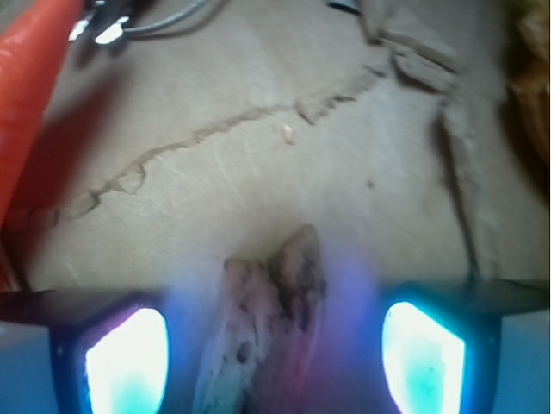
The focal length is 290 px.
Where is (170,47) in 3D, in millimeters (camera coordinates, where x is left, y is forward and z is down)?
(24, 70, -42)

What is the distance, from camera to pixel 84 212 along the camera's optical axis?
0.229 feet

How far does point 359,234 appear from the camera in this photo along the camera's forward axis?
2.71 inches

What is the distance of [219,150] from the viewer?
7.0 centimetres

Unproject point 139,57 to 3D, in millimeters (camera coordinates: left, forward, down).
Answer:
(32, 71, -39)

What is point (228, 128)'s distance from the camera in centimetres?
7.0

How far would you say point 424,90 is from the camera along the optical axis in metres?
0.07

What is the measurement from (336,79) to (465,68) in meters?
0.04

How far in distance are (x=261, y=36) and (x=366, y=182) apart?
4.5 cm

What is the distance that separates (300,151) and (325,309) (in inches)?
1.54

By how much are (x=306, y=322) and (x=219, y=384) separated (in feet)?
0.08

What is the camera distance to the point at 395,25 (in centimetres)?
6.9

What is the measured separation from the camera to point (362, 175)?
69mm

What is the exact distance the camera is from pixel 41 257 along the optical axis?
0.07 meters

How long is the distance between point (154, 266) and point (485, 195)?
0.279ft

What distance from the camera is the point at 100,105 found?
0.233 feet

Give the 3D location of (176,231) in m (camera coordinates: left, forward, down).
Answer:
(0.021, 0.070, 0.005)

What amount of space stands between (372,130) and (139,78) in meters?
0.06
